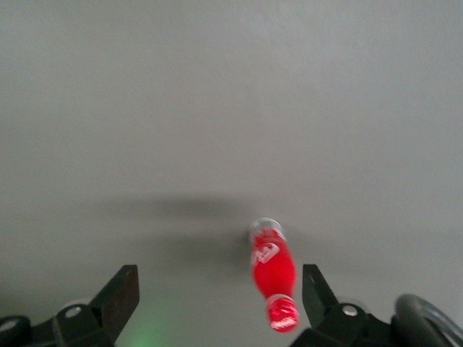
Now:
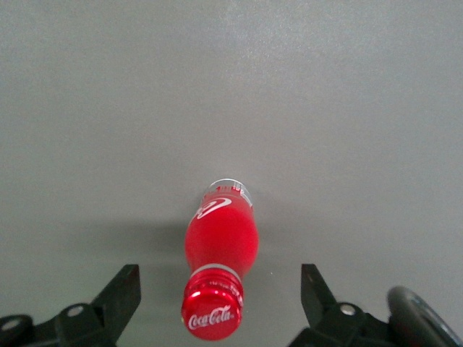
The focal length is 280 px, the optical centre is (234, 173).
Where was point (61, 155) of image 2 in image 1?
[144, 208]
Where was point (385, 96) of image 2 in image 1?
[370, 157]
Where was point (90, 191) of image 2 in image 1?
[165, 230]
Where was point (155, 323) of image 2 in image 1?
[213, 316]
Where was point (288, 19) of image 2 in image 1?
[300, 109]
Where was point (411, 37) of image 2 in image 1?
[386, 117]
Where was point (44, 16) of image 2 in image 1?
[131, 117]
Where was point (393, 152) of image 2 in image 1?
[376, 195]
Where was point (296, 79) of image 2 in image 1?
[307, 149]
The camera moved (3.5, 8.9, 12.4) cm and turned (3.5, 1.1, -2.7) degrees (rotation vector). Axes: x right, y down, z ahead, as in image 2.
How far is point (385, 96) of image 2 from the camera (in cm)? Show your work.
Match in image 1: (370, 157)
Lens distortion: small
Corrected for the turn = (370, 157) rotated by (-3.5, -1.1, 2.7) degrees = (363, 180)
Shift in y = 180 - 96 = 84 px
Pixels from centre = 180 - 173 = 7 px
Depth = (focal length × move down - pixels from centre × move ahead) / shift = (280 × 8.9 - 7 × 12.4) / 84 = (2492 - 86.8) / 84 = 2405.2 / 84 = 28.6 cm
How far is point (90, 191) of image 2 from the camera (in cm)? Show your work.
Match in image 1: (165, 230)
Lens distortion: small
Corrected for the turn = (165, 230) rotated by (-3.5, -1.1, 2.7) degrees = (155, 245)
Shift in x = 155 - 90 = 65 px
Pixels from centre = 155 - 234 = -79 px
Depth = (focal length × move right - pixels from centre × move ahead) / shift = (280 × 3.5 - (-79) × 12.4) / 65 = (980 - (-979.6)) / 65 = 1959.6 / 65 = 30.1 cm
